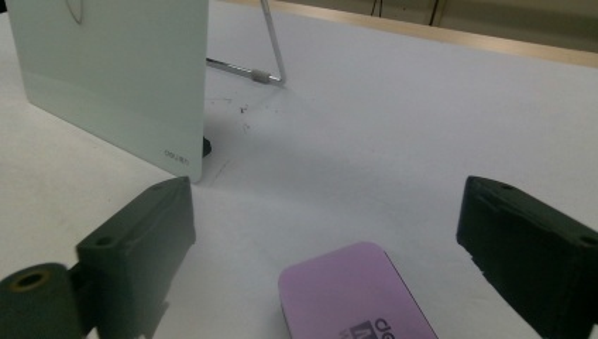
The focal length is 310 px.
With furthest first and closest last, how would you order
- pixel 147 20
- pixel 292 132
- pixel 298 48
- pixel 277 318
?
pixel 298 48 > pixel 292 132 > pixel 147 20 > pixel 277 318

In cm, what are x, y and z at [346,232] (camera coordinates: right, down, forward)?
(2.8, 3.7, 17.9)

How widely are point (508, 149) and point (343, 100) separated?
136 millimetres

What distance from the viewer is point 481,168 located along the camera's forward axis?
0.707 feet

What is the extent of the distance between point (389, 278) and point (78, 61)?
25.5cm

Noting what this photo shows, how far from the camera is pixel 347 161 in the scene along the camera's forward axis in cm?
22.1

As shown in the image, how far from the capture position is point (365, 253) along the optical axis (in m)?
0.137

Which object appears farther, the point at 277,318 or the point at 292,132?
the point at 292,132

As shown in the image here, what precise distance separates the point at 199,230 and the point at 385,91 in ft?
0.686

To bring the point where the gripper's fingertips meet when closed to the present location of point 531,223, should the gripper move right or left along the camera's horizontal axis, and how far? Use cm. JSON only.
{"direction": "right", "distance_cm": 4.4}

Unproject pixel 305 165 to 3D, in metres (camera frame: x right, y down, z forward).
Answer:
(0.005, -0.002, 0.219)

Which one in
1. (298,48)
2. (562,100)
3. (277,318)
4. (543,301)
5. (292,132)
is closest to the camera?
(543,301)

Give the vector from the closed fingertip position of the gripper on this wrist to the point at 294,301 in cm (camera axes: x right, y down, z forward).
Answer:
(-1.1, 4.7, 1.1)

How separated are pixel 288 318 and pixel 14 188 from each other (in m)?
0.213

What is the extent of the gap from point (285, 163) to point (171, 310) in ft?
0.379

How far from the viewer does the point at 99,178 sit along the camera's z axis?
0.697 ft

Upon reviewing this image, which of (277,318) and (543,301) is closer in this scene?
(543,301)

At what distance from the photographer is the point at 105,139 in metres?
0.240

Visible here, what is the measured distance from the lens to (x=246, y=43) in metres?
0.374

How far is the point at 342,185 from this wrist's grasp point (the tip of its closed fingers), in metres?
0.095

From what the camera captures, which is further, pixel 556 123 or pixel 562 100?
pixel 562 100

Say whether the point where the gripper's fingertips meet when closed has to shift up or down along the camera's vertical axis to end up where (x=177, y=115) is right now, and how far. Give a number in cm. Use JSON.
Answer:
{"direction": "up", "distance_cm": 4.1}

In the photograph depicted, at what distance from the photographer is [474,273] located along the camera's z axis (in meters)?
0.161

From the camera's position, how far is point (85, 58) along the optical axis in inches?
8.62

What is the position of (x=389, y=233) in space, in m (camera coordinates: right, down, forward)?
(0.053, 0.038, 0.178)

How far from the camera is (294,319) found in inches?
4.67

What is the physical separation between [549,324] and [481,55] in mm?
351
